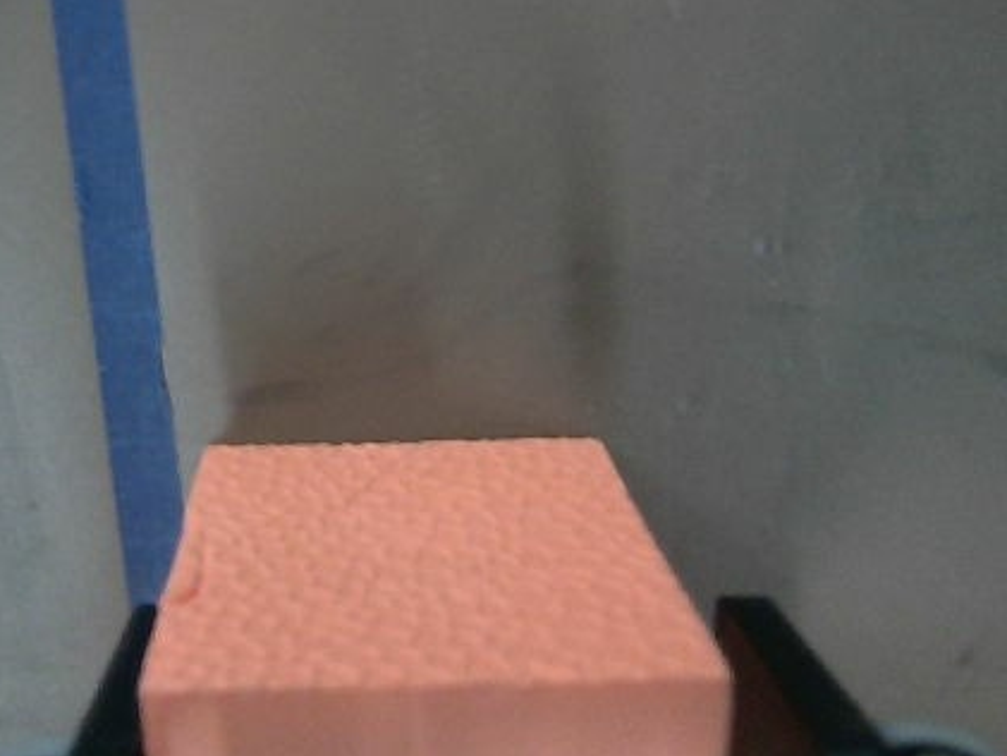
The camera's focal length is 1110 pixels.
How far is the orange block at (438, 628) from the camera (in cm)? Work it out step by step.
Actual size ~ 5.7 cm
Endpoints: (156, 628), (704, 628)
Size in pixels = 704 - 156 = 548 px
Distance from the camera = focal length * actual size / size in pixels = 1110 * 5.7 / 548 = 11.5 cm
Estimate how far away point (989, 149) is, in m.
0.157
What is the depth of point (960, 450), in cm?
16.7
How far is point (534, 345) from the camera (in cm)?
16.3
